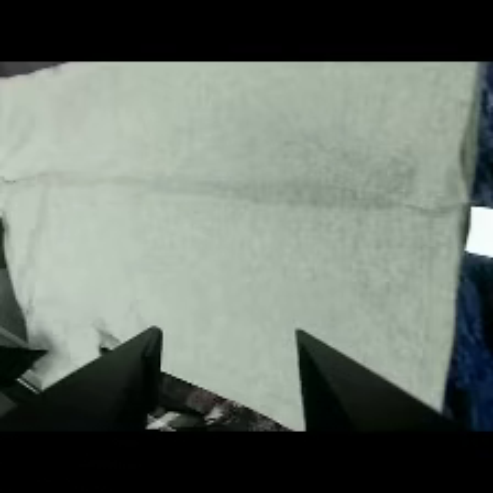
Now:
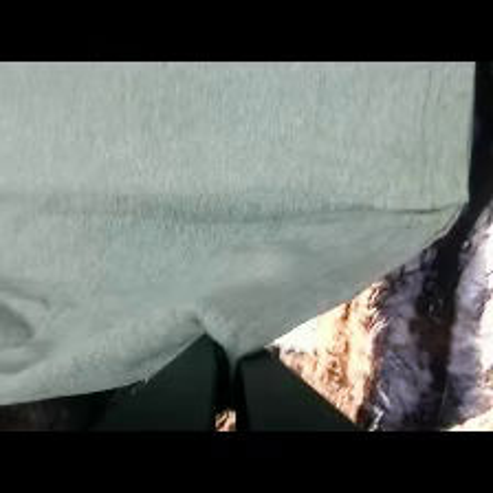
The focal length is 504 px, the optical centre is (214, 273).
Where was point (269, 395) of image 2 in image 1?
on the gripper
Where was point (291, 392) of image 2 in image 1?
on the gripper
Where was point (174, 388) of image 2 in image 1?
on the gripper
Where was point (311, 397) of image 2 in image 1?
on the gripper
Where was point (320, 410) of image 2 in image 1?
on the gripper
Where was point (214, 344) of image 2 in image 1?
on the gripper
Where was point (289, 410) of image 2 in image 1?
on the gripper
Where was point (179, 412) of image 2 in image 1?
on the gripper
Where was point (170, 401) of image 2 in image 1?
on the gripper
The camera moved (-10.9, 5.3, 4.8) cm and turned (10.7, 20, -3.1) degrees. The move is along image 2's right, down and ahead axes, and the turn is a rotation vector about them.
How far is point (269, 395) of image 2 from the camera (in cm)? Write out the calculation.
In image 1: it moves with the camera, so can't triangulate
Depth by eye ≈ 13.7 cm
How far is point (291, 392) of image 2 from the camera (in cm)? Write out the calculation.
In image 1: it moves with the camera, so can't triangulate
Depth by eye ≈ 13.7 cm
